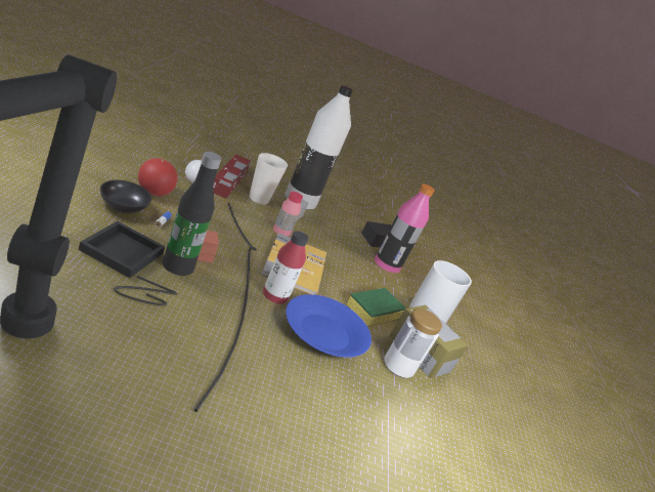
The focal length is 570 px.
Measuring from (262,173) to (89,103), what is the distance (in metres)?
0.665

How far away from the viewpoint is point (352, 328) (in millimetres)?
1082

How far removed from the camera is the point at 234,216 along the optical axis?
4.222 ft

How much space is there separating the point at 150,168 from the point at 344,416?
0.650 m

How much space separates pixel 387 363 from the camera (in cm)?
103.3

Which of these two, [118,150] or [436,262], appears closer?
[436,262]

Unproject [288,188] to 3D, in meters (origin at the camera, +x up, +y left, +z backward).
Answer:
(0.149, 0.102, -1.470)

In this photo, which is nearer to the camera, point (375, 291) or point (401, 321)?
point (401, 321)

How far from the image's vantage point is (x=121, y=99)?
159.7cm

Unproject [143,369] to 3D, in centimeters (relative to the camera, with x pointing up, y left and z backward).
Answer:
(-17.8, 26.5, -81.2)

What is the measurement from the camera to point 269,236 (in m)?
1.274

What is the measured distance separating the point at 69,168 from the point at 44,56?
1163 mm

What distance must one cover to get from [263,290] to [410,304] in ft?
1.143

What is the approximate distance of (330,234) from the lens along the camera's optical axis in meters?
1.396

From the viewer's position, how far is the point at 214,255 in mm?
1093

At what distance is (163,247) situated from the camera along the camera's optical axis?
3.445 ft
